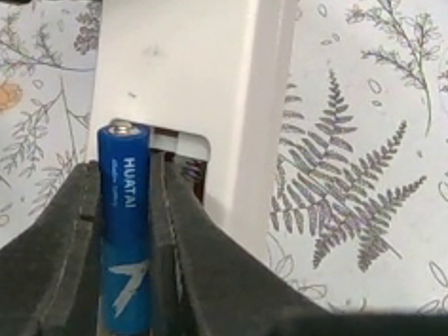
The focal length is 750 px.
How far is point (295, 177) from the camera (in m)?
0.33
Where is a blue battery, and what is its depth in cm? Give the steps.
Pixel: (122, 139)
Edges: (124, 122), (126, 334)
Span in the image = sqrt((126 - 124)**2 + (334 - 122)**2) = 212 px
Real span ~ 4.1 cm
Distance = focal length * real span / span in the image = 750 * 4.1 / 212 = 14.5 cm
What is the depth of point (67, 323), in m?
0.08
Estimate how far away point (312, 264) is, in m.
0.31
